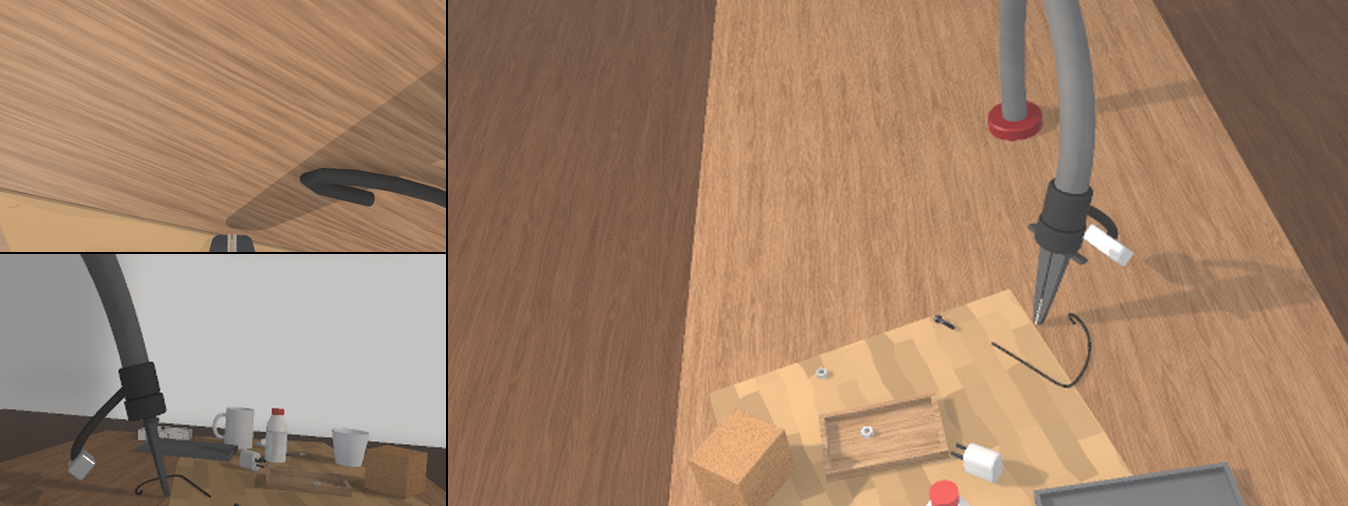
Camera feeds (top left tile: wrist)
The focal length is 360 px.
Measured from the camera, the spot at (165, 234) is 12.7 cm away.
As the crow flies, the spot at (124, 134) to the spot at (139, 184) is 2.3 cm.
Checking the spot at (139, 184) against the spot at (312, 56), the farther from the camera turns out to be the spot at (139, 184).
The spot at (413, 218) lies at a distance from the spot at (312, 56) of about 7.0 cm.
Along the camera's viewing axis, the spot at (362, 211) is 10.4 cm out.
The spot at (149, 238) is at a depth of 13.1 cm.
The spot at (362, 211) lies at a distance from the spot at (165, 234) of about 6.6 cm.
